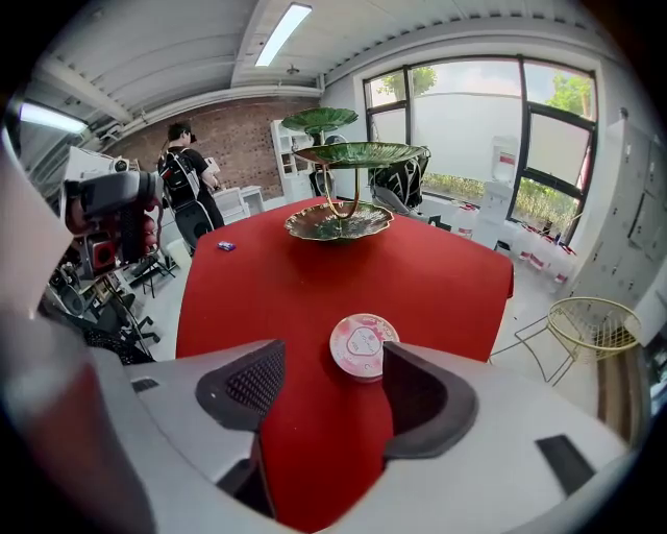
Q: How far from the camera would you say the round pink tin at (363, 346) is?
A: about 14 cm
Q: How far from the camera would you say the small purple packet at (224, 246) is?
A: about 39 cm
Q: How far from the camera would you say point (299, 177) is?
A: about 277 cm
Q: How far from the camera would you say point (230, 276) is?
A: about 29 cm
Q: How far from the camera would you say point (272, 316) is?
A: about 21 cm
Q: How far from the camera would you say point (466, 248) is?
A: about 29 cm
